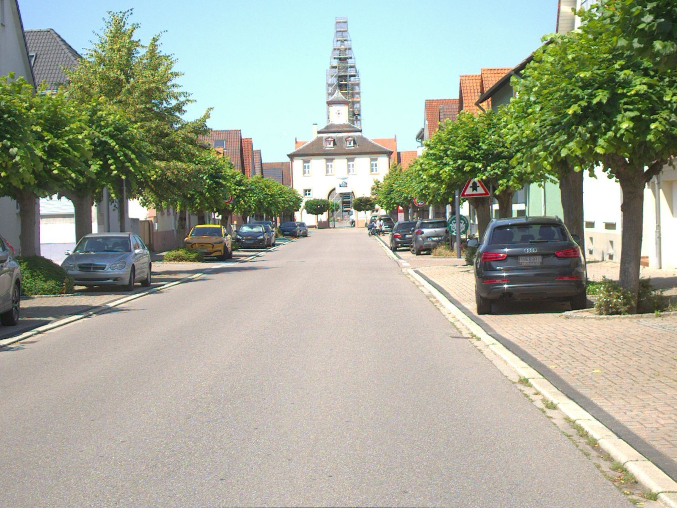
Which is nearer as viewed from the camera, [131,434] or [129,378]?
[131,434]

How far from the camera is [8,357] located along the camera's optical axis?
1817 cm

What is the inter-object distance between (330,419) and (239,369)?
390 cm

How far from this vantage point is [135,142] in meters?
39.4

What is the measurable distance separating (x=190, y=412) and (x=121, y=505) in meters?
3.70

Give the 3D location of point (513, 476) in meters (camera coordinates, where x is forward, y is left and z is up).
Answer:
(8.85, -1.06, -1.34)

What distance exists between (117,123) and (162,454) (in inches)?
1202

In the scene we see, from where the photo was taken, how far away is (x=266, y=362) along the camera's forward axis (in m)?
15.8

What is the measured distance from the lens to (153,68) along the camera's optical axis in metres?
45.2

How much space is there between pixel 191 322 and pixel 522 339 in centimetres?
625

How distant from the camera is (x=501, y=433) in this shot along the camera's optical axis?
418 inches

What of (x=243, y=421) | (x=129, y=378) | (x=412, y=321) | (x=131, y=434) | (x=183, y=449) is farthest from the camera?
(x=412, y=321)

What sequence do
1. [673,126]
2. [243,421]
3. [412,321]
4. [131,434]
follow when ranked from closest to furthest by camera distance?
[131,434] < [243,421] < [673,126] < [412,321]

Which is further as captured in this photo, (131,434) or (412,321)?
(412,321)

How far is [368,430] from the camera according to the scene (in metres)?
10.7

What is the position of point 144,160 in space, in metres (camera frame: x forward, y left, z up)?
(39.57, 5.29, 2.54)

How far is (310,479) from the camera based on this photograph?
861 cm

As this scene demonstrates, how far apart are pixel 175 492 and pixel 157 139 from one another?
3794 cm

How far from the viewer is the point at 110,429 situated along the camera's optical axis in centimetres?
1059

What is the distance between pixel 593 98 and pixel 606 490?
1302cm

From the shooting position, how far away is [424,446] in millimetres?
9941

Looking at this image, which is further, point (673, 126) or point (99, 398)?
point (673, 126)

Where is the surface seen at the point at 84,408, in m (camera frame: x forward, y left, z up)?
(12.05, 2.11, -1.27)
